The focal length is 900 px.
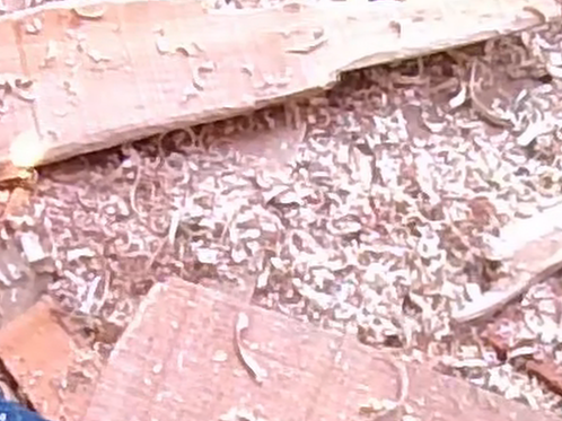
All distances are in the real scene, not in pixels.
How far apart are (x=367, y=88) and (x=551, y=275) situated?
0.592ft

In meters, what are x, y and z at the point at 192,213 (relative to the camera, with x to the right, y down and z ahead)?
(-0.059, 0.002, 0.595)

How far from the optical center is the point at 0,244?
584 mm

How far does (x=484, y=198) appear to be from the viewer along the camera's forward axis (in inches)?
24.76

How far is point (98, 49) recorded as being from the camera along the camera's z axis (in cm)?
61.3

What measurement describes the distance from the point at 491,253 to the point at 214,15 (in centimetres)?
24.9

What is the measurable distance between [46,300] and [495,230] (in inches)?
11.83

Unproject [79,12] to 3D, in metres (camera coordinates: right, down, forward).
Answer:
(-0.143, -0.141, 0.622)

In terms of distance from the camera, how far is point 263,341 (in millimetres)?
369

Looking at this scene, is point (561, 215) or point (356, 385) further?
point (561, 215)

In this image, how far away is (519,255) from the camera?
59.6 centimetres

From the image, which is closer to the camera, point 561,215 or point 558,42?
point 561,215

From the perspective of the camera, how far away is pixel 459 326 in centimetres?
58.9

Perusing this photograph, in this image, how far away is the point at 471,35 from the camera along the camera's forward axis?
0.639 meters

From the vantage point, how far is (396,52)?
631 millimetres

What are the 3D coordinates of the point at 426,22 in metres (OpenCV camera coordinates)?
(0.102, -0.134, 0.634)

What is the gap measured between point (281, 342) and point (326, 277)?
230 millimetres

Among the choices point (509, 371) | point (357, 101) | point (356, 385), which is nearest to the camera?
point (356, 385)

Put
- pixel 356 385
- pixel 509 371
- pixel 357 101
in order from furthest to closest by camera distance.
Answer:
pixel 357 101 → pixel 509 371 → pixel 356 385

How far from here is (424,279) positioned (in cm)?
60.5

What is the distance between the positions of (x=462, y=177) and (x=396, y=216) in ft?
0.185

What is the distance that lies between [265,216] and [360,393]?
25.2 centimetres
